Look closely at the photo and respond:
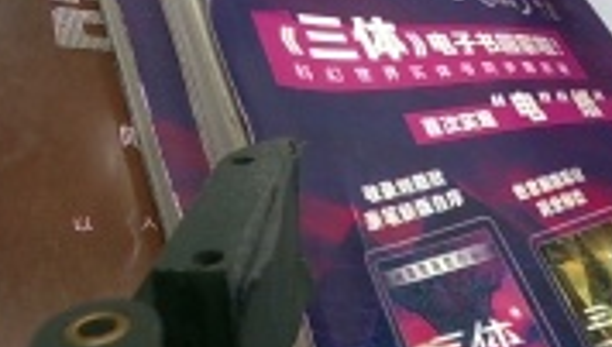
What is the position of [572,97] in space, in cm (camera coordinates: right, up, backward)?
(8.6, 2.4, -23.1)

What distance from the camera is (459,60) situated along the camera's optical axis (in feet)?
0.708

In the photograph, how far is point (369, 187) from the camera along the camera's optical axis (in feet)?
0.548

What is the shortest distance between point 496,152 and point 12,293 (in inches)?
4.69

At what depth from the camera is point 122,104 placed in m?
0.176

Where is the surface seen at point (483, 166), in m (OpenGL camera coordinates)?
(0.046, 0.002, -0.188)

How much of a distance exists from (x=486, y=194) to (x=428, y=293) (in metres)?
0.039

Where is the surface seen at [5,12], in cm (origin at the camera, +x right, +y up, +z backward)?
(-6.8, 3.7, -17.9)

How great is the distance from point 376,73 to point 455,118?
0.080 ft

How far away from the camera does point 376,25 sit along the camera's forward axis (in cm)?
20.9

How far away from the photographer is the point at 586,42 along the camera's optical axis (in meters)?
0.264

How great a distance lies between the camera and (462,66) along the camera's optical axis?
8.44 inches

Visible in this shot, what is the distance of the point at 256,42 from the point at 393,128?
0.128 ft

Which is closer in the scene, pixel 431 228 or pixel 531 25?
pixel 431 228

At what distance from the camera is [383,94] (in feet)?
0.622

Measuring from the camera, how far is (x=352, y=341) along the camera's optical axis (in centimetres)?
14.0

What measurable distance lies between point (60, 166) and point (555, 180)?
124mm

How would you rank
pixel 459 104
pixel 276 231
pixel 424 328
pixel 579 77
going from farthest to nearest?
pixel 579 77 → pixel 459 104 → pixel 424 328 → pixel 276 231

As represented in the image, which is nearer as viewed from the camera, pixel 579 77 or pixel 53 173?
pixel 53 173

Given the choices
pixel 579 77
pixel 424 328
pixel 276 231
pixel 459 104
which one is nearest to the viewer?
pixel 276 231

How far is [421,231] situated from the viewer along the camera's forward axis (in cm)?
16.5

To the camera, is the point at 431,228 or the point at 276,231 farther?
the point at 431,228

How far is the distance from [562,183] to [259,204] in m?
0.137
